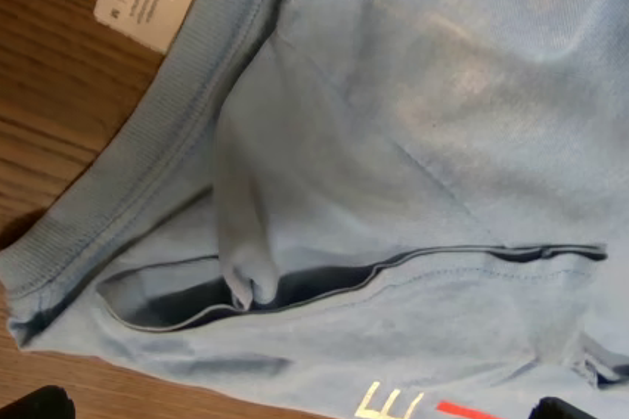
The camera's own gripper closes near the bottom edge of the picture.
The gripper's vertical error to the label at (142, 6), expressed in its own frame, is 7.3 cm up.
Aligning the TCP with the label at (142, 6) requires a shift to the left.
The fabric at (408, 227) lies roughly 10.5 cm from the fingertips.
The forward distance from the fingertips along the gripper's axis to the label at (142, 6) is 8.3 cm.
